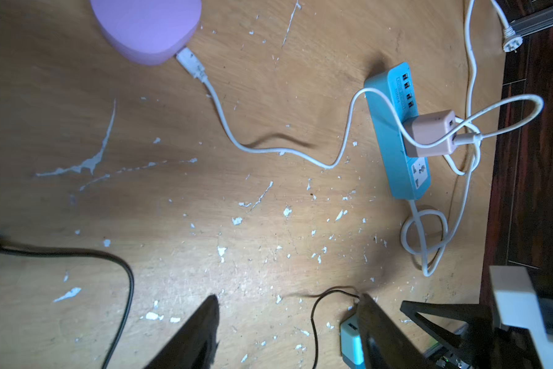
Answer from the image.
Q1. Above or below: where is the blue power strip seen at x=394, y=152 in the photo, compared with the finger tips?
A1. In the photo, the blue power strip seen at x=394, y=152 is above the finger tips.

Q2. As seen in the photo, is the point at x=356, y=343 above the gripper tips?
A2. No.

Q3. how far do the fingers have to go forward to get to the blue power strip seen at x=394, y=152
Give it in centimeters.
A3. Something like 18.7 cm.

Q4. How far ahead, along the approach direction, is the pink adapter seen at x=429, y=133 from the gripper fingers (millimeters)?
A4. 158 mm in the pointing direction.

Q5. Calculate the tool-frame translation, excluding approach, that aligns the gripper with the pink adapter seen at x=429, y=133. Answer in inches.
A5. The alignment correction needed for the pink adapter seen at x=429, y=133 in the end effector's frame is 6.1 in to the right and 1.4 in up.

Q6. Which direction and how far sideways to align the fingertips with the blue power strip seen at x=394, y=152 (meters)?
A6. 0.138 m to the right to line up with the blue power strip seen at x=394, y=152.

